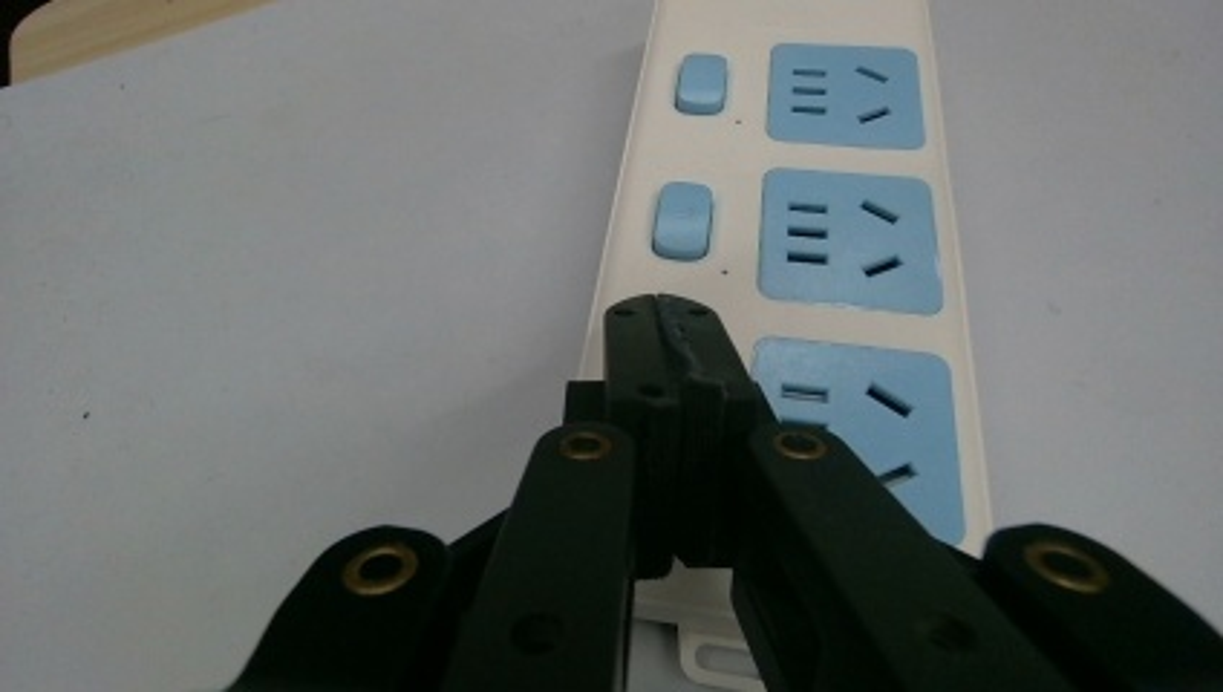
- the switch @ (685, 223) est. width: 1.1cm
